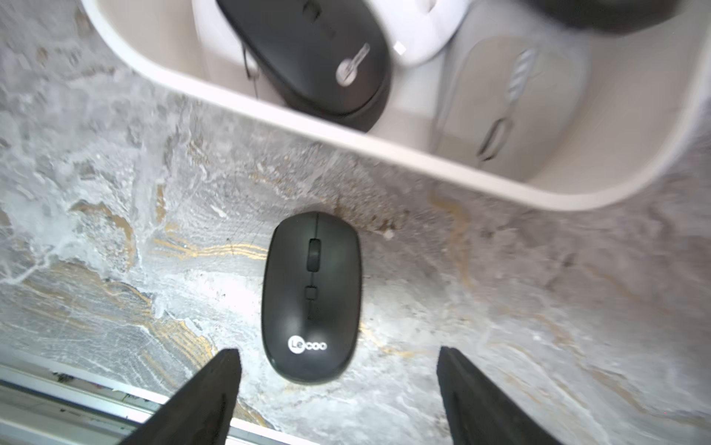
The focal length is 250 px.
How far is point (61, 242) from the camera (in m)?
0.167
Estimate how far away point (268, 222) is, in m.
0.166
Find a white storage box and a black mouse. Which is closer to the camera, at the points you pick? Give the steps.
White storage box: pixel (628, 133), depth: about 10.7 cm
Black mouse: pixel (312, 274), depth: about 14.0 cm
Comparison: 10.7 < 14.0
Closer: white storage box
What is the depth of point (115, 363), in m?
0.170
